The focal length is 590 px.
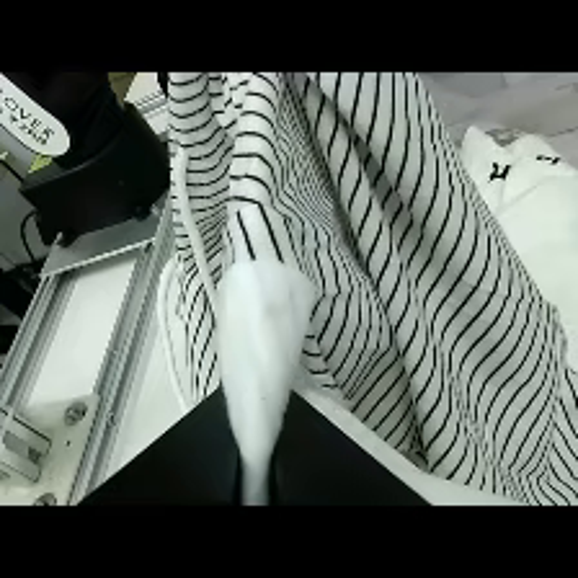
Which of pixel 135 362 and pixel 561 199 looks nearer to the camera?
pixel 561 199

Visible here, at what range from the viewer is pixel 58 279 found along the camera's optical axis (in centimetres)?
64.2

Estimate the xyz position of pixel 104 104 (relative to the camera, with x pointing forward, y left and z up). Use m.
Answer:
(0.566, 0.140, 0.207)

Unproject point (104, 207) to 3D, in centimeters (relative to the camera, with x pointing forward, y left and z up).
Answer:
(61.0, 15.1, 11.7)

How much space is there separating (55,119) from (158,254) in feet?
0.49

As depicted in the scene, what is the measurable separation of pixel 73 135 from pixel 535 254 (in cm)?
41.4

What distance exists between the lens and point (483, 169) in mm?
409

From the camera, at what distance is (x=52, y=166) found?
0.60m

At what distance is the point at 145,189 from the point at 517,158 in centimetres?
35.2

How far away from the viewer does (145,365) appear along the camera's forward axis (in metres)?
0.49

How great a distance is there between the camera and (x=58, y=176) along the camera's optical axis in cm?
58.4

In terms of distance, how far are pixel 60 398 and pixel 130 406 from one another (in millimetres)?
87

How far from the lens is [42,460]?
18.08 inches

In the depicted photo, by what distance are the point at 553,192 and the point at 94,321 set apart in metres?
0.40

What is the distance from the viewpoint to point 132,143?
0.58 meters

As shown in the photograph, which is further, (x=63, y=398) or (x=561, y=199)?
(x=63, y=398)

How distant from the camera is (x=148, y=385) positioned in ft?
1.55

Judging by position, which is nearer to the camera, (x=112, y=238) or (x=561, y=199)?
(x=561, y=199)

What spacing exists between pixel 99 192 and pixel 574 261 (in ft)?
1.43

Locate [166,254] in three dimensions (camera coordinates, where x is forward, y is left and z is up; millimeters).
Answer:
(573, 82, 65)

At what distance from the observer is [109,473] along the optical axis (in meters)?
0.43
